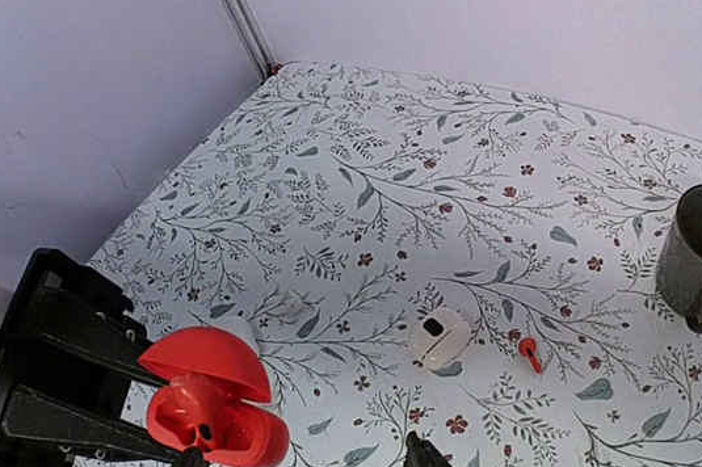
<question>To push the dark grey handled mug at column 688, row 261 toward the gripper, which side of it should your hand go on, left or right, as seen from the camera?</question>
<answer>right</answer>
<question>Which answer, left or right, is the mistaken side of the gripper where the dark grey handled mug at column 688, row 261 sits in the camera view?</question>
<answer>left</answer>
